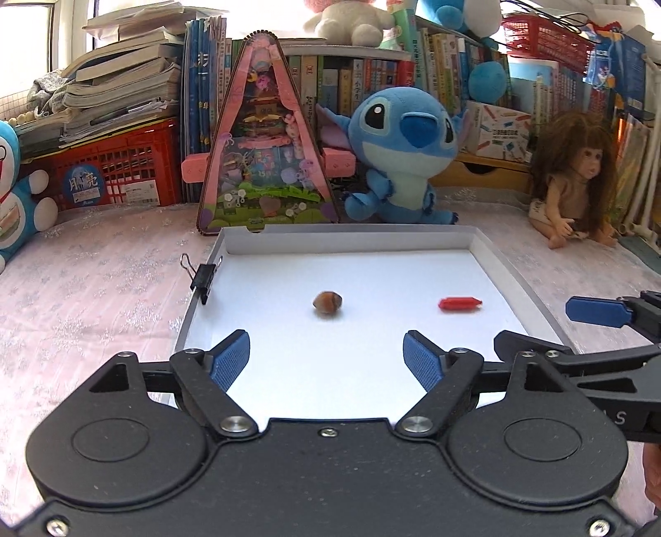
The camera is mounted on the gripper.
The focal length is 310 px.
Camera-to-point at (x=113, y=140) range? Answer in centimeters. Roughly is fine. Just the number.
36
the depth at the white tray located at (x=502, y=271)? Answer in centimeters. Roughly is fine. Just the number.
30
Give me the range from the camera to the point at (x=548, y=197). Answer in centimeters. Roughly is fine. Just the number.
42
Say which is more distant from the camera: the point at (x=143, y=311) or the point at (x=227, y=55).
point at (x=227, y=55)
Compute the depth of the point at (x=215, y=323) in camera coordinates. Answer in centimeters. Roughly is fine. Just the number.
24
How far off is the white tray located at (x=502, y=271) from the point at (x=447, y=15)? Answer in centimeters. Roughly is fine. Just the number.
43
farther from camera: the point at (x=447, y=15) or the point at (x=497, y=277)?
point at (x=447, y=15)
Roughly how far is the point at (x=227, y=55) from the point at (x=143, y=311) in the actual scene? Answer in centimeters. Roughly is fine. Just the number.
36
